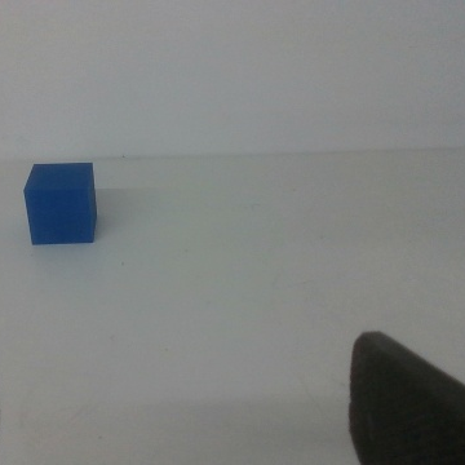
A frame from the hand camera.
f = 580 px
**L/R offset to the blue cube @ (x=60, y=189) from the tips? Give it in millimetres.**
Left: 82 mm.

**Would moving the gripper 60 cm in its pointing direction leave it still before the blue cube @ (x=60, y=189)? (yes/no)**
No.

